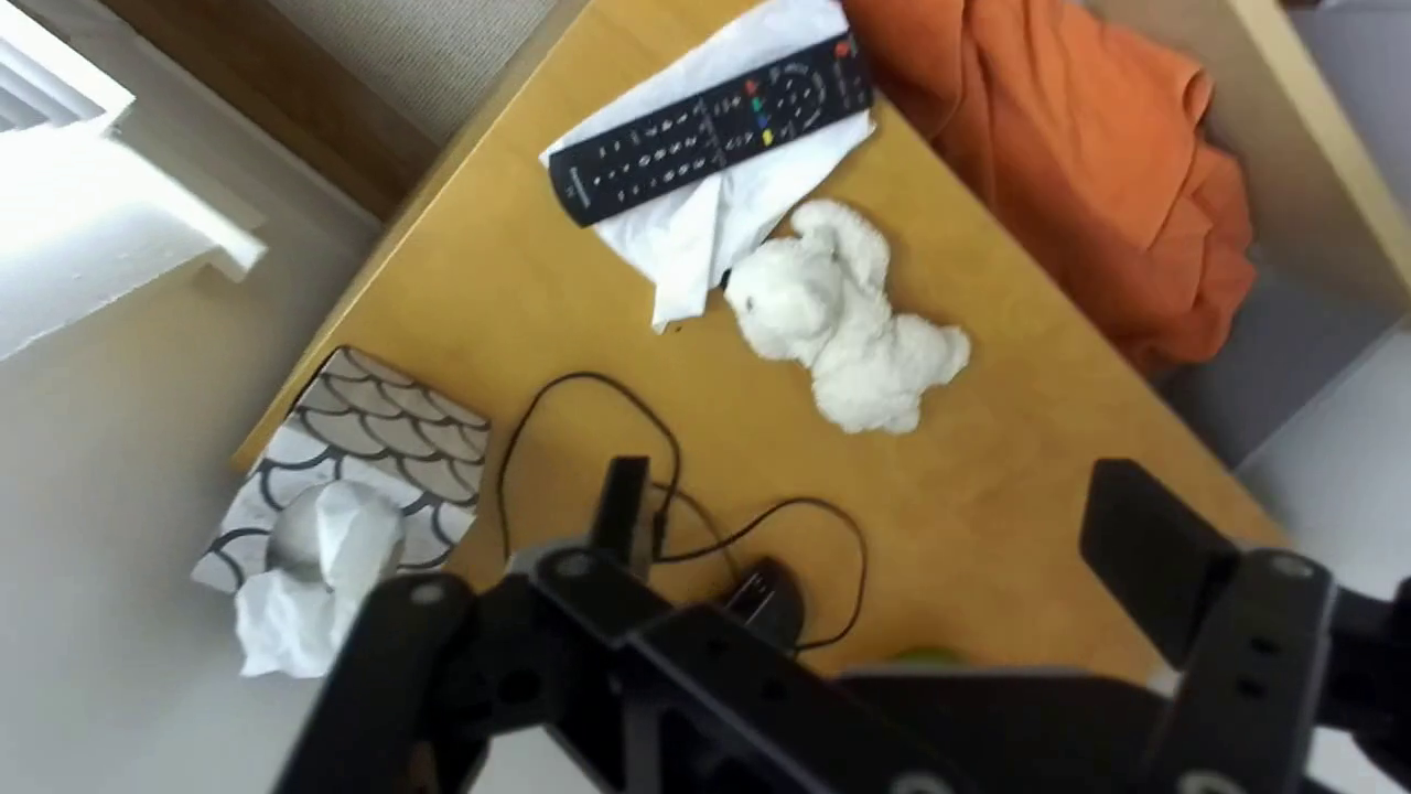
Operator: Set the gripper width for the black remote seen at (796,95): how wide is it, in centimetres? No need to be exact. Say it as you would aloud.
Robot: Five centimetres
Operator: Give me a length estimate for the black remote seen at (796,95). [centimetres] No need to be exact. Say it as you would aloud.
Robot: Twenty-one centimetres
